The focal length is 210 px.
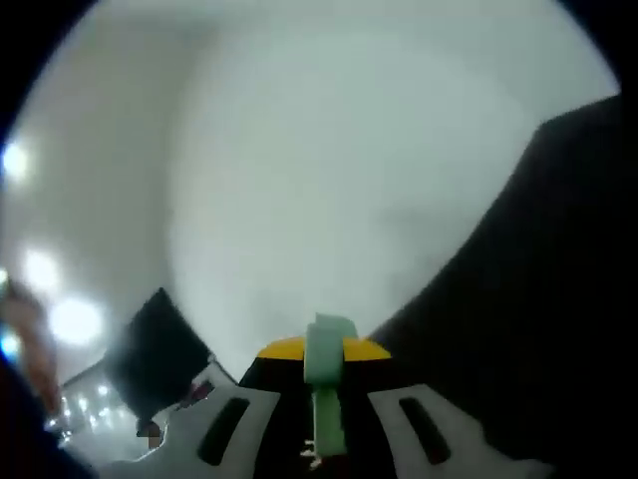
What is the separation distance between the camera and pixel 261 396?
0.173 feet

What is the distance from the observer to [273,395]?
0.053 metres
